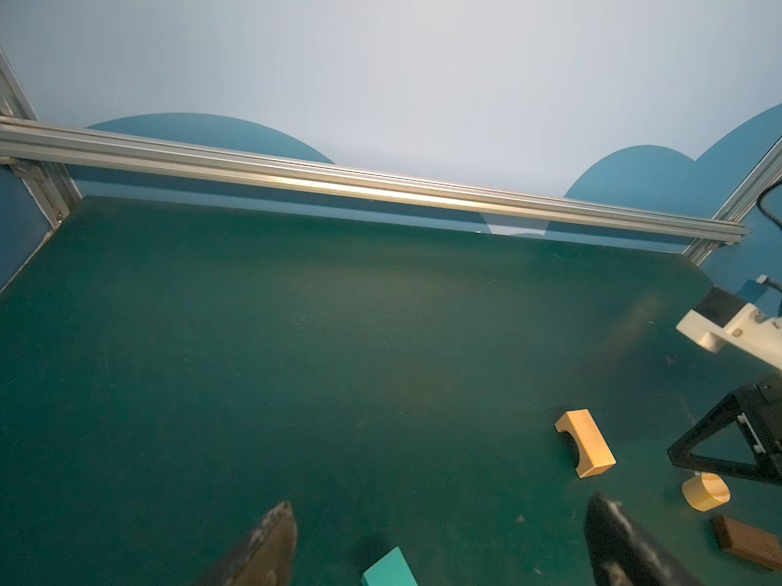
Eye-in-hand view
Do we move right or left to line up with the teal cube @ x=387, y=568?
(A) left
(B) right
(A)
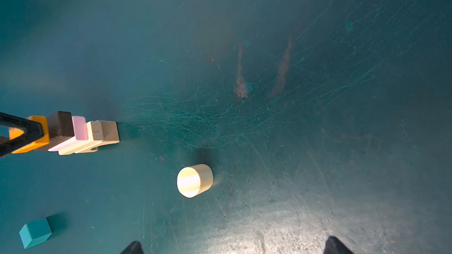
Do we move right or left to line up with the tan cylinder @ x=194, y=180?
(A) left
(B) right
(A)
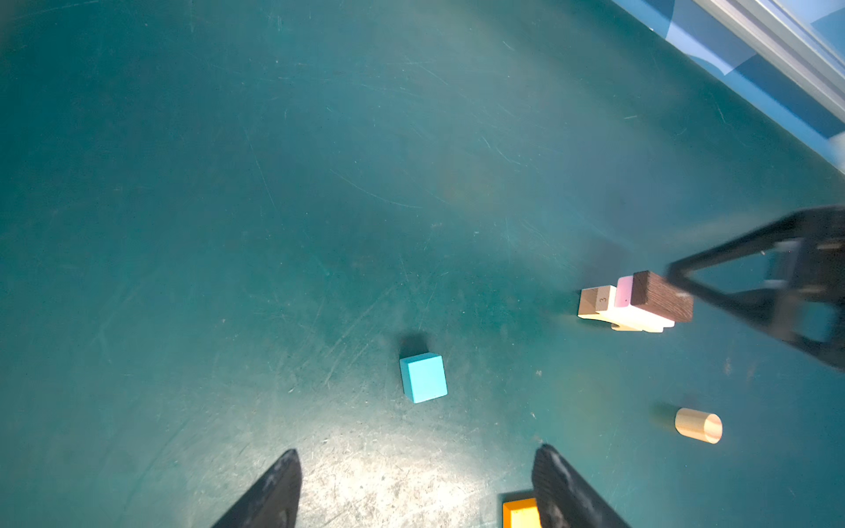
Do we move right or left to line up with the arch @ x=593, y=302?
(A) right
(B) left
(A)
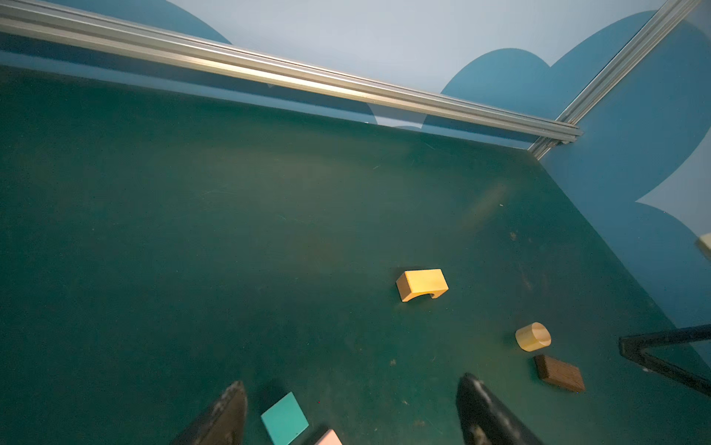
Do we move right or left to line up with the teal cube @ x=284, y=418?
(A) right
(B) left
(B)
